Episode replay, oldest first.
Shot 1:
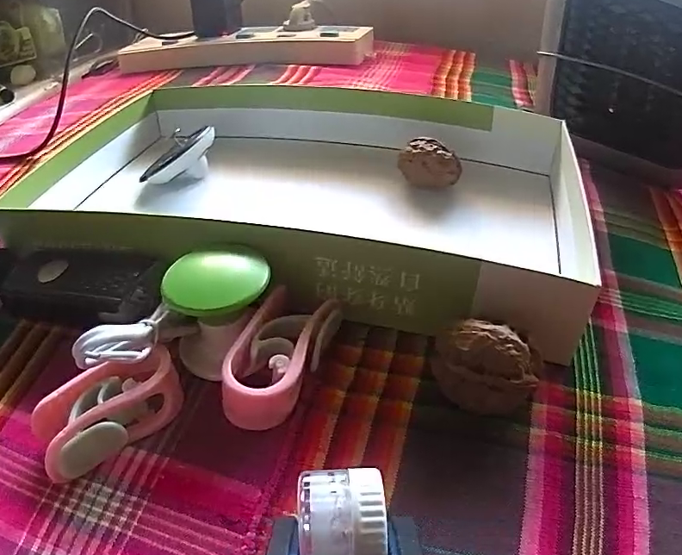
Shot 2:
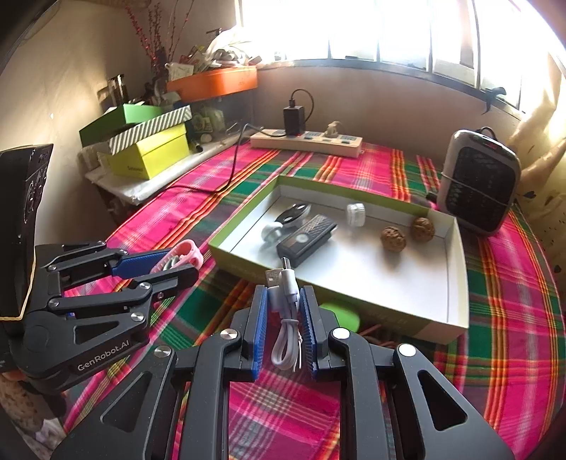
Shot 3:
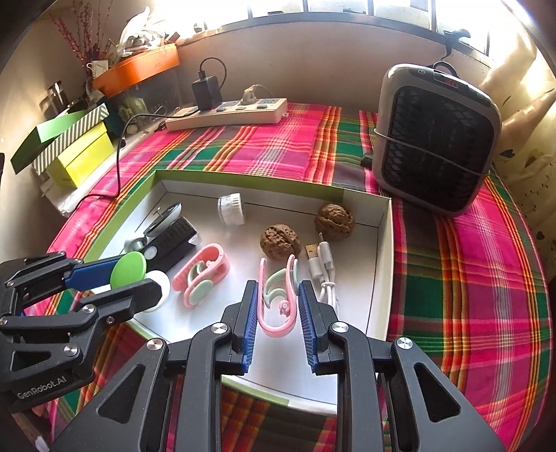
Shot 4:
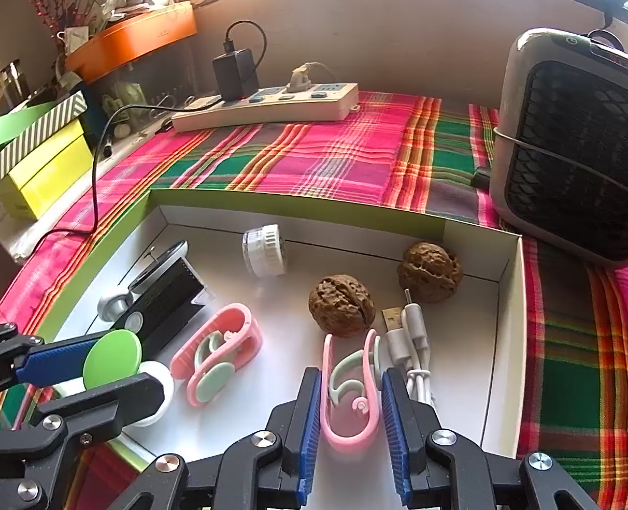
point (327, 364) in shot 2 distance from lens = 2.6 in
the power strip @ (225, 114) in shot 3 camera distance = 12.9 in
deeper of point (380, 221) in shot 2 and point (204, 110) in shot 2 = point (204, 110) in shot 2
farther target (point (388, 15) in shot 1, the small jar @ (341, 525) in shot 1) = point (388, 15) in shot 1
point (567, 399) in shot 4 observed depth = 3.9 in
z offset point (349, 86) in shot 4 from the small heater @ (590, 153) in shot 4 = 9.1 in
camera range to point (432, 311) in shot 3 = 4.7 in
